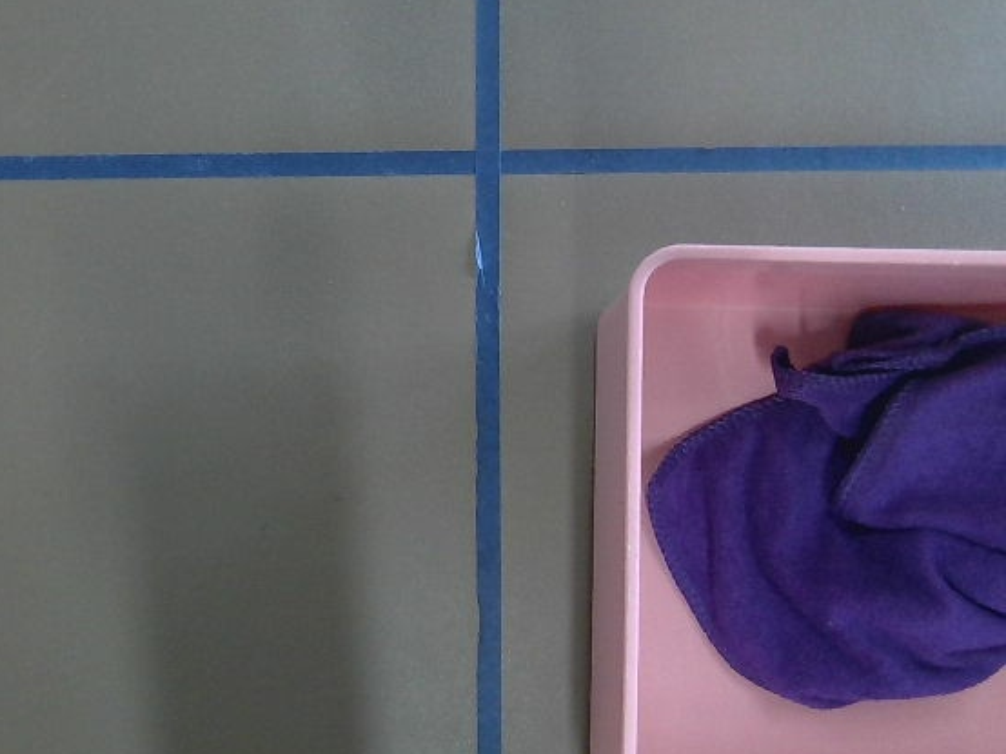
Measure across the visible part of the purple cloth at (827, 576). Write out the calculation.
True size ~ 13.6 cm
Opposite edges: (827, 358), (827, 707)
Apparent size = 707 - 358 = 349 px
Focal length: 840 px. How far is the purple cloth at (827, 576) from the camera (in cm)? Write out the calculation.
Distance from the camera = focal length * true size / apparent size = 840 * 13.6 / 349 = 32.7 cm
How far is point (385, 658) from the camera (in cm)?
35.0
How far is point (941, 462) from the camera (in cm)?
31.5
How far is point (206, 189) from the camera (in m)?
0.35
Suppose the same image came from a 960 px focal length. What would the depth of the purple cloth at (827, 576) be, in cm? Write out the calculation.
Distance from the camera = focal length * true size / apparent size = 960 * 13.6 / 349 = 37.4 cm
